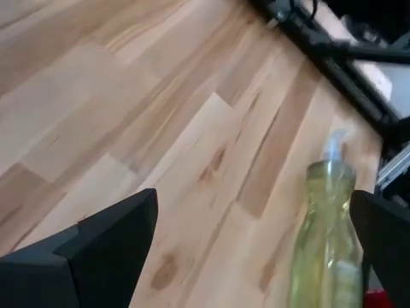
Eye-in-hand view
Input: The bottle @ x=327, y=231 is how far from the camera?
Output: About 0.301 meters
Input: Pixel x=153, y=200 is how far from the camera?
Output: About 0.105 meters
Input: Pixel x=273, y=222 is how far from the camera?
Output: About 0.326 meters
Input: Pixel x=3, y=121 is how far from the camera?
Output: About 0.237 meters
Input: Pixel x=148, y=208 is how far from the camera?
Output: About 0.097 meters
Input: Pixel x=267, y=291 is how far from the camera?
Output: About 0.294 meters
